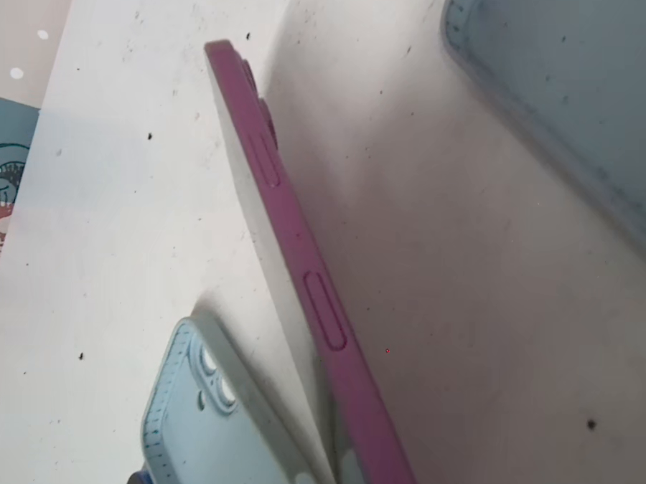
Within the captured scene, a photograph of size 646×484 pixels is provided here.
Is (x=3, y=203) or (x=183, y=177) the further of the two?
(x=3, y=203)

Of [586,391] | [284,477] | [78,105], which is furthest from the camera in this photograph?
[78,105]

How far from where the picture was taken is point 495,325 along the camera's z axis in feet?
0.41

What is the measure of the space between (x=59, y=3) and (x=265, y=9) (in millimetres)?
270

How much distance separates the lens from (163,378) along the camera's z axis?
0.24 m

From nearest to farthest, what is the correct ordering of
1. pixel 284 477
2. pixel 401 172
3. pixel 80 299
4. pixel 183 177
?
pixel 401 172, pixel 284 477, pixel 183 177, pixel 80 299

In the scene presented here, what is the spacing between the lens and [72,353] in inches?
13.27

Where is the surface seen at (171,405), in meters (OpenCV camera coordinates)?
(-0.068, 0.071, 0.240)

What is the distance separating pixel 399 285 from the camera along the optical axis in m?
0.15

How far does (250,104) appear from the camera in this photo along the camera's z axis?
12.8cm

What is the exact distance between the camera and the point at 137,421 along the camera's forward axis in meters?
0.27

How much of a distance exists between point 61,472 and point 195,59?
25.7 cm

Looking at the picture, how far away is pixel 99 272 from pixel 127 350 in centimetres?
5.9

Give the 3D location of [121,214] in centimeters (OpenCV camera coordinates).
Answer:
(-11.2, -1.5, 29.9)

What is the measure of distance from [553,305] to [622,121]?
0.144 feet

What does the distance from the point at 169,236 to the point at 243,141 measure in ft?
0.48

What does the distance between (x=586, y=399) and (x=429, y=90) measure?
0.09m

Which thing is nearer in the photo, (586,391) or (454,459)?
(586,391)

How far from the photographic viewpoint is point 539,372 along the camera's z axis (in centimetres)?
11.4

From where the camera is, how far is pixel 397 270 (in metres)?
0.15

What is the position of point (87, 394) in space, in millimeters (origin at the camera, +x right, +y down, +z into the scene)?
(-138, 86, 316)

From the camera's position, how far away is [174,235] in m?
0.25

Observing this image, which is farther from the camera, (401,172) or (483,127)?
(401,172)
